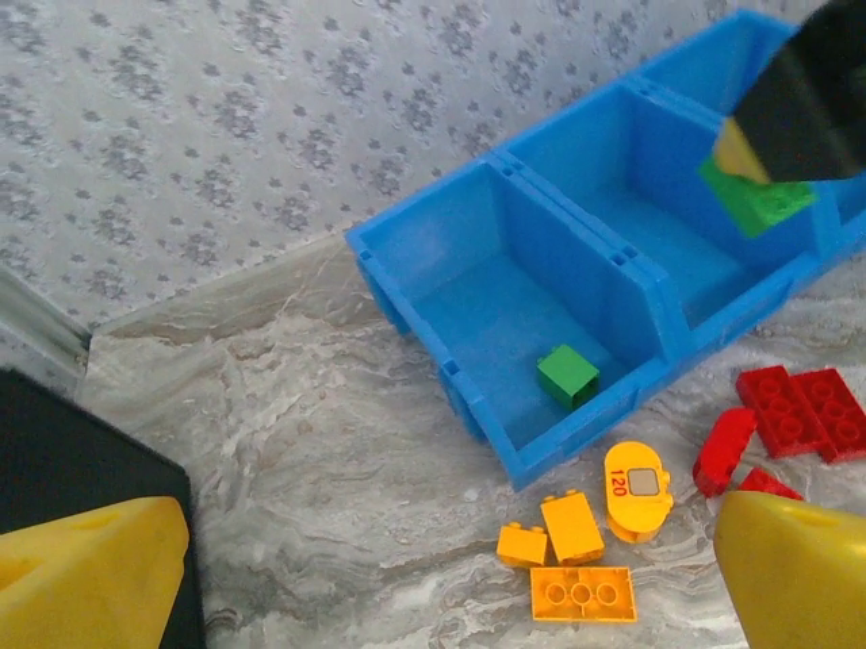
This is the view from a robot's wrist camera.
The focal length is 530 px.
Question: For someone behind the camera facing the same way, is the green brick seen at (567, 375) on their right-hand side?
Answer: yes

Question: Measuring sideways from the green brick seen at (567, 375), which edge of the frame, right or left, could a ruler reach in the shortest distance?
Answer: right

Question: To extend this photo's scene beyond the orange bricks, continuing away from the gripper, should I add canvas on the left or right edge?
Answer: right

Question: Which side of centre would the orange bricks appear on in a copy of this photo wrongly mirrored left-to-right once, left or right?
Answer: left

